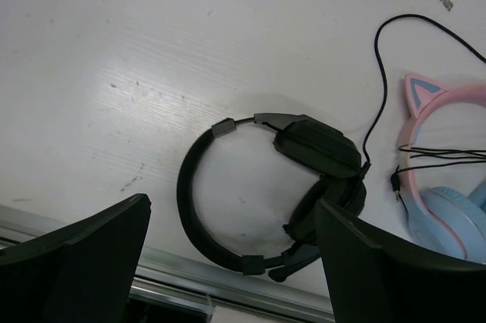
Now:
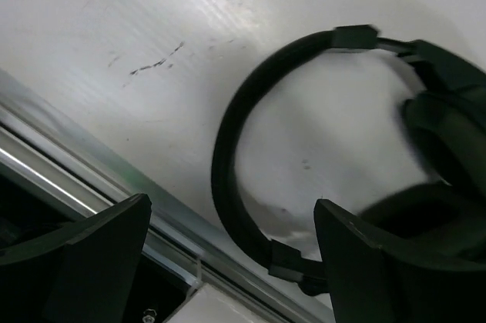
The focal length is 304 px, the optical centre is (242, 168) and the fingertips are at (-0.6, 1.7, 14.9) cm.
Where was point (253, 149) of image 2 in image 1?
[206, 204]
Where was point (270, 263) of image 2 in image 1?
[243, 268]
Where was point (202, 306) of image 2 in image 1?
out of view
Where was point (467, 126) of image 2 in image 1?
[295, 143]
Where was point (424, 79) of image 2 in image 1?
[273, 128]
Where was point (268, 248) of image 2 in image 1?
[238, 259]
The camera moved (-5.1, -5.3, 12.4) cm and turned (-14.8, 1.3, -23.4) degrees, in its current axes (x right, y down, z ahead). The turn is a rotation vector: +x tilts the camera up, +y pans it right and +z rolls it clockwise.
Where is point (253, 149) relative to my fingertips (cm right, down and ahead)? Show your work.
In image 1: (206, 204)
Lens distortion: small
Without the rotation = (206, 204) rotated by (14.8, -1.3, 23.4) degrees = (203, 108)
Shift in x = 203 − 253 = -50 px
Pixels from centre = 203 − 242 = -39 px
Depth = (focal length × move right − pixels from centre × move ahead) ÷ shift = (304 × (-5.1) − (-39) × 12.4) ÷ (-50) = (-1550.4 − (-483.6)) ÷ (-50) = -1066.8 ÷ (-50) = 21.3 cm
Right of the camera = (x − centre x) × depth ÷ focal length = (253 − 242) × 21.3 ÷ 304 = 0.8 cm
Down from the camera = (y − centre y) × depth ÷ focal length = (149 − 168) × 21.3 ÷ 304 = -1.3 cm
From the fingertips = (right, down, depth) − fingertips = (0.8, -1.3, 21.3) − (-0.6, 1.7, 14.9) = (1.4, -3.0, 6.4) cm
If I closed now, would that point be between the fingertips? no
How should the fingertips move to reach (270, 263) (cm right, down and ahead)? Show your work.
In image 1: (243, 268)
Lens distortion: small
Without the rotation = (243, 268) rotated by (14.8, -1.3, 23.4) degrees = (214, 180)
Shift in y = 180 − 263 = -83 px
Pixels from centre = 180 − 168 = 12 px
Depth = (focal length × move down − pixels from centre × move ahead) ÷ shift = (304 × (-5.3) − 12 × 12.4) ÷ (-83) = (-1611.2 − 148.8) ÷ (-83) = -1760 ÷ (-83) = 21.2 cm
Right of the camera = (x − centre x) × depth ÷ focal length = (270 − 242) × 21.2 ÷ 304 = 2.0 cm
Down from the camera = (y − centre y) × depth ÷ focal length = (263 − 168) × 21.2 ÷ 304 = 6.6 cm
From the fingertips = (right, down, depth) − fingertips = (2.0, 6.6, 21.2) − (-0.6, 1.7, 14.9) = (2.6, 4.9, 6.3) cm
If I closed now, would that point be between the fingertips? no
